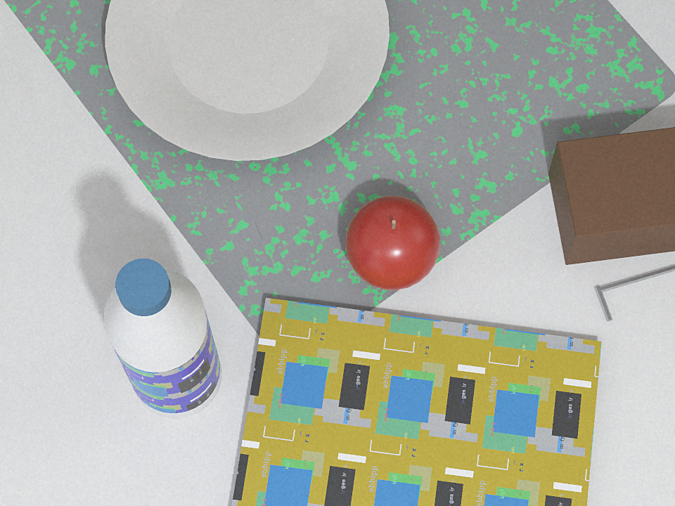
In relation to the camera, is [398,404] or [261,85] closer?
[398,404]

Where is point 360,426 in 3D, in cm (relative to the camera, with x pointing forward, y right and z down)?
(106.4, 1.5, 11.3)

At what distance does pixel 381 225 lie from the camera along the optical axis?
1.063 metres

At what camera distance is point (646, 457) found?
106.8 cm

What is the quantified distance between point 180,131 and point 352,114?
0.392 ft

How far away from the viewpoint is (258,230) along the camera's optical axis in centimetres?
112.5

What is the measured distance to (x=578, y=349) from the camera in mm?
1080

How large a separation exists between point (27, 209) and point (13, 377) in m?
0.120

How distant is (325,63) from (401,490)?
0.312 m

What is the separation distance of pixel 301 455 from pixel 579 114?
0.314 metres

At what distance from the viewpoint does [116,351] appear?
0.975 metres

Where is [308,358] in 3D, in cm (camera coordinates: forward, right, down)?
(108.0, -1.9, 7.0)

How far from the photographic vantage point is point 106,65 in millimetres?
1169

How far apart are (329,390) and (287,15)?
28.3cm

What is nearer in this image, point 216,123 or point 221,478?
point 221,478

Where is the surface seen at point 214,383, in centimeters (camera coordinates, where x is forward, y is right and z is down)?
(106.2, -8.0, 8.5)

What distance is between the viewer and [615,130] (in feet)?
3.763

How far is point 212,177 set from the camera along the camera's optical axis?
3.735ft

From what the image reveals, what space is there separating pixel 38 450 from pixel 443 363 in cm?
27.2

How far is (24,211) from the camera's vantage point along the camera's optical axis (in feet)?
3.715

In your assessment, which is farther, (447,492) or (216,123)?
(216,123)
